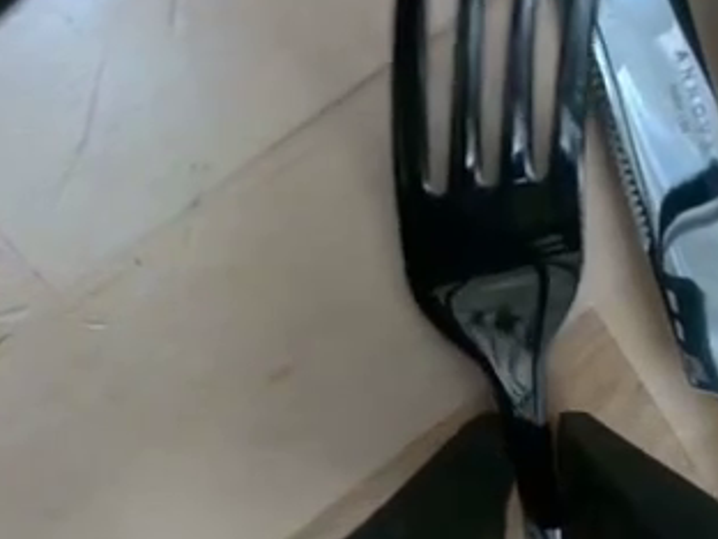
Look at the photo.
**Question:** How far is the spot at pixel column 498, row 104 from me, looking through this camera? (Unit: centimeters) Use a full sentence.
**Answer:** Looking through the camera, the spot at pixel column 498, row 104 is about 9 cm away.

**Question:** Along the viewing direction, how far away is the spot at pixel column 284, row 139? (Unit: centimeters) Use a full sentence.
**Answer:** Relative to the camera, the spot at pixel column 284, row 139 sits at a depth of 9 cm.

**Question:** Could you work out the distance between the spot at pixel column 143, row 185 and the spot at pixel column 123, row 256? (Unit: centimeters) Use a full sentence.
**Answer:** As the crow flies, the spot at pixel column 143, row 185 to the spot at pixel column 123, row 256 is 1 cm.

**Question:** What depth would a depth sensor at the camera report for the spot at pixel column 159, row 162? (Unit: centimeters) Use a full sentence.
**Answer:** From where the picture was taken, the spot at pixel column 159, row 162 is about 9 cm away.

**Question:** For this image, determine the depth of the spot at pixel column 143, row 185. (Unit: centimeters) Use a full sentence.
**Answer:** The z-distance from the camera to the spot at pixel column 143, row 185 is 9 cm.

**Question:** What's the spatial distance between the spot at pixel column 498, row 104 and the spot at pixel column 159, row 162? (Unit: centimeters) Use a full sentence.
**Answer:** A string stretched from the spot at pixel column 498, row 104 to the spot at pixel column 159, row 162 would measure 4 cm.

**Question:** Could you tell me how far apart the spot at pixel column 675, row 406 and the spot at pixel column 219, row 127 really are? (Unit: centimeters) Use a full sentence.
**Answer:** A straight line from the spot at pixel column 675, row 406 to the spot at pixel column 219, row 127 would be 7 cm long.

